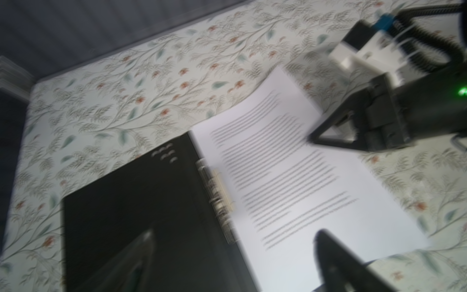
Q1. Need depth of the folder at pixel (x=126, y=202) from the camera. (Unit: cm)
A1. Estimated at 29.1 cm.

